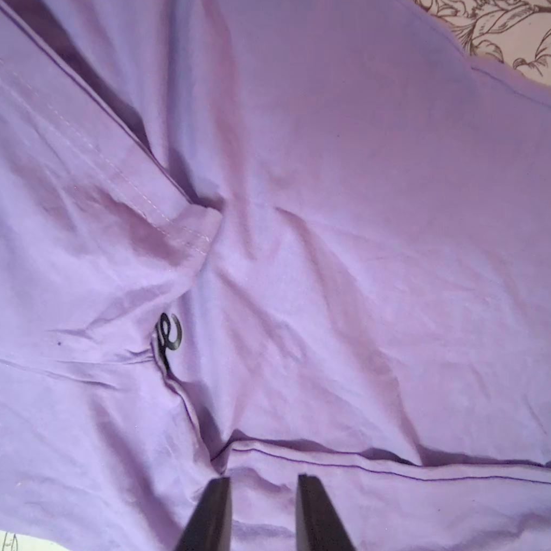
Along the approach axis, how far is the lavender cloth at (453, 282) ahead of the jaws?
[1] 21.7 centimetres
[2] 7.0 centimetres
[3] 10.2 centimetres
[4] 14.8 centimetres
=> 4
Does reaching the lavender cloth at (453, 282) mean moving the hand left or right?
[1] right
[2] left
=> 1
